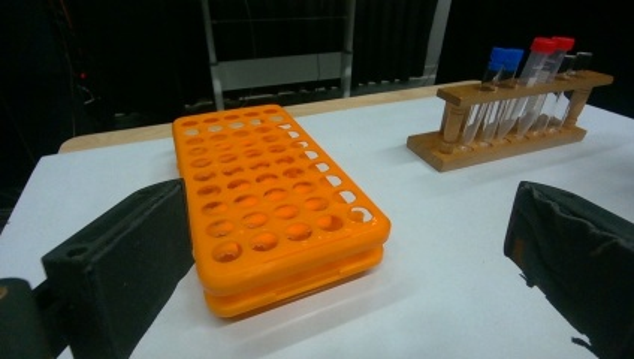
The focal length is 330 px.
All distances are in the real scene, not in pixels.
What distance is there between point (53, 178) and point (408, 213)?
0.37 m

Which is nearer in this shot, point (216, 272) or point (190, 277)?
point (216, 272)

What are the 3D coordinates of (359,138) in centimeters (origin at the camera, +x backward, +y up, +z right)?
(-43.0, 5.5, 5.6)

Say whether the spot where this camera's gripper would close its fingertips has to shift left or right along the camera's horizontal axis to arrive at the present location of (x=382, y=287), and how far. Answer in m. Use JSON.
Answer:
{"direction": "right", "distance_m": 0.037}

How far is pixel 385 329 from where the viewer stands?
205mm

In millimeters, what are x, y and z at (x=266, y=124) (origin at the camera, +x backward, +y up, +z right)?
(-344, 59, -53)

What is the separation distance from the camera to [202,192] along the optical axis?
0.814 ft

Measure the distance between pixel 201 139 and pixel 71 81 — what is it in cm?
123.3

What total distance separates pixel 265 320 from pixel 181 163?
15.0 centimetres

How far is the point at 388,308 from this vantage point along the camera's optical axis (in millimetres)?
218

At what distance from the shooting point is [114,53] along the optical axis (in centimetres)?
163.1

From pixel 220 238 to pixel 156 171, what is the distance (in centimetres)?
19.8

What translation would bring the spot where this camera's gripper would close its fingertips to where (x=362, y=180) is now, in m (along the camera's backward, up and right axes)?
(-0.235, 0.007, 0.039)

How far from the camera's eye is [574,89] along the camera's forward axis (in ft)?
1.24

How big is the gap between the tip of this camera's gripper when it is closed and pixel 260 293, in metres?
0.12

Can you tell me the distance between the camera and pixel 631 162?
0.39 m

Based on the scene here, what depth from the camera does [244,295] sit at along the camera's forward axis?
7.68 inches

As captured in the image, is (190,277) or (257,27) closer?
(190,277)

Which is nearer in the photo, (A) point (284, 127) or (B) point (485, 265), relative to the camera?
(B) point (485, 265)

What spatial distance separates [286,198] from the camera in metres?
0.24

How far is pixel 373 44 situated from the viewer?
7.803 ft

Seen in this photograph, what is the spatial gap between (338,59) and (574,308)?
1.98m

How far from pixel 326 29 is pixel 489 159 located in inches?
76.72

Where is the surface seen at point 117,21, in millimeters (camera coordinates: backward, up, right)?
(-1514, 746, -939)

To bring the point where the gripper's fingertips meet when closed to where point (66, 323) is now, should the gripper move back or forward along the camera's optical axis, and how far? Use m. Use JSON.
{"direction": "back", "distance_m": 0.055}

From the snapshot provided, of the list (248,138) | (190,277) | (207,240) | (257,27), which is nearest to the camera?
(207,240)

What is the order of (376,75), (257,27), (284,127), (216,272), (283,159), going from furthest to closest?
(376,75)
(257,27)
(284,127)
(283,159)
(216,272)
